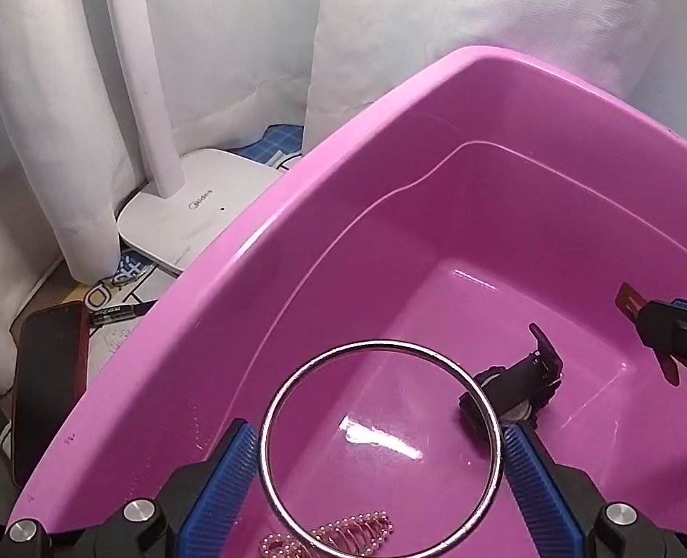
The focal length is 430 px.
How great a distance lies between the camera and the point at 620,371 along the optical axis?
302 mm

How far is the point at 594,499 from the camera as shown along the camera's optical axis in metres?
0.07

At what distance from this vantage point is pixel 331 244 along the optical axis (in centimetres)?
17.7

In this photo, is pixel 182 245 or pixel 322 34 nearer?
pixel 322 34

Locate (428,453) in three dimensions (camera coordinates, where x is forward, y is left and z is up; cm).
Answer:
(26.7, -5.5, -11.6)

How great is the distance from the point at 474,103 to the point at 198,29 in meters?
0.23

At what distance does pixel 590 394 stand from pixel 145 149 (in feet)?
1.38

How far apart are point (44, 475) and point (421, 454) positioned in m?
0.23

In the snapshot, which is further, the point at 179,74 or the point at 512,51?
the point at 179,74

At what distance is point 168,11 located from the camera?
0.26 meters

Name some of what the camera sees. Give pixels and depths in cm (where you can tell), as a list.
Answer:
- pink plastic tub (521, 77): 22.9 cm
- silver bangle (373, 346)

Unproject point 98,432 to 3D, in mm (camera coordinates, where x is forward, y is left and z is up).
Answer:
(93, 64, -38)

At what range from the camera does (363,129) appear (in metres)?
0.17

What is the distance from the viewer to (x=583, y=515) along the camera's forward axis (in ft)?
0.21

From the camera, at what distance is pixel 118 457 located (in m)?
0.10

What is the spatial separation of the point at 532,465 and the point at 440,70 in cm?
19.2

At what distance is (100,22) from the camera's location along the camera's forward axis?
241 millimetres

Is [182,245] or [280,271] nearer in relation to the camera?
[280,271]
